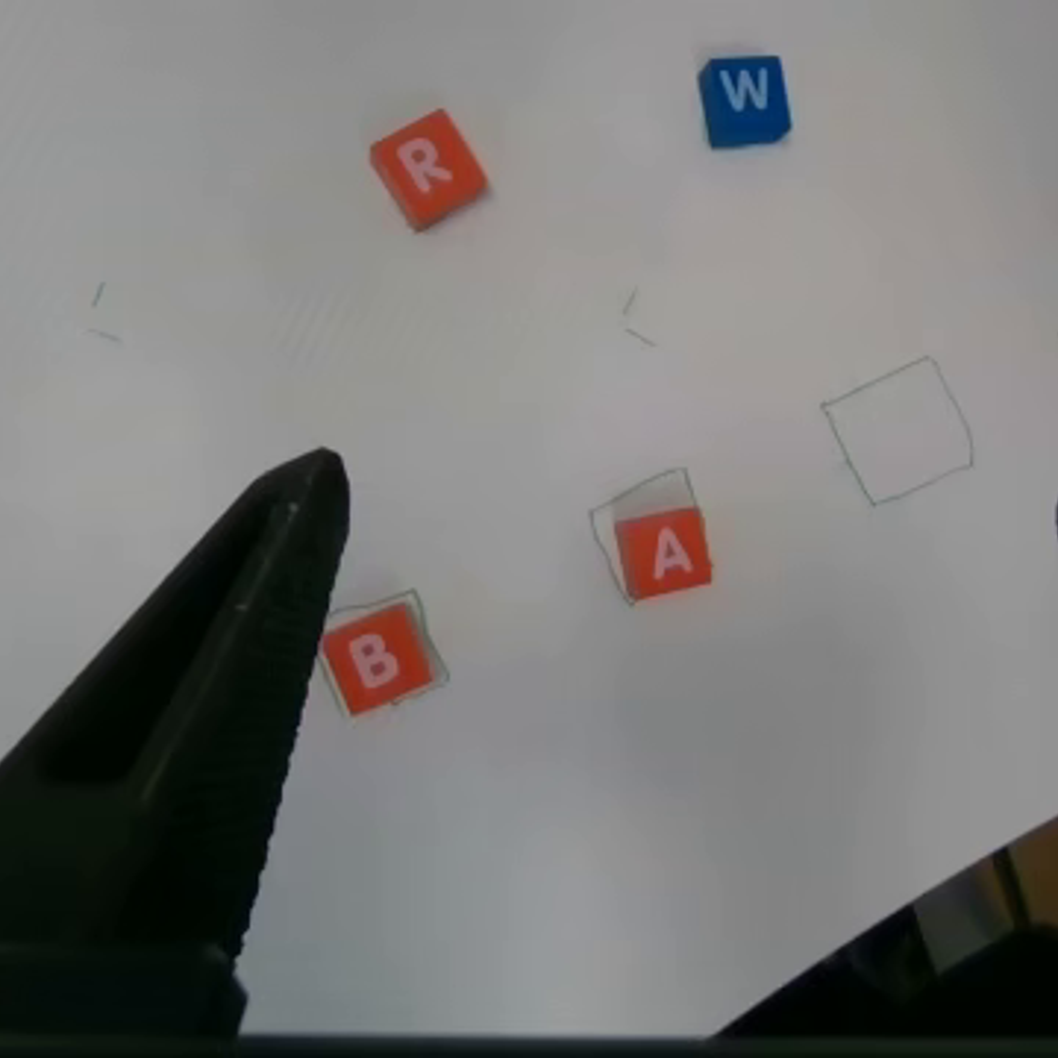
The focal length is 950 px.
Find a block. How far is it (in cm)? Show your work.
Position in the image: (427, 166)
Opposite edges: (403, 126), (453, 210)
Size in pixels = sqrt((453 - 403)^2 + (210 - 126)^2) = 98 px
Real size ≈ 3.2 cm
Depth = focal length * real size / size in pixels = 950 * 3.2 / 98 = 31.0 cm
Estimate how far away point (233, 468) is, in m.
0.324
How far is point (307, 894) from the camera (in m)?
0.329
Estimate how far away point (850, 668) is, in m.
0.388
